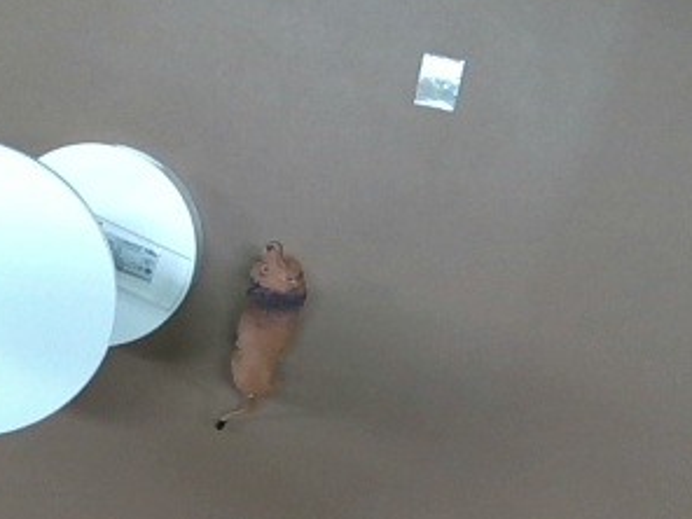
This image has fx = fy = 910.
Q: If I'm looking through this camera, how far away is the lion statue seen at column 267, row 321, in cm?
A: Maybe 50.8cm.
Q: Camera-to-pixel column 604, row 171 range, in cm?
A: It's about 56.1cm away.
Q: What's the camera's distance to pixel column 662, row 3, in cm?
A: 55.1cm, roughly.
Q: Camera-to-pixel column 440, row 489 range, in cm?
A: 58.1cm.
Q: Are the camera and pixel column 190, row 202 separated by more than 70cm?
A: No.
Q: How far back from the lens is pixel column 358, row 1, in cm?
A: I'd say 54.0cm.
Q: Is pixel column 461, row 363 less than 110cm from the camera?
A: Yes.
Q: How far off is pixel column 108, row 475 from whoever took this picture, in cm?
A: Pixel column 108, row 475 sits about 56.7cm away.
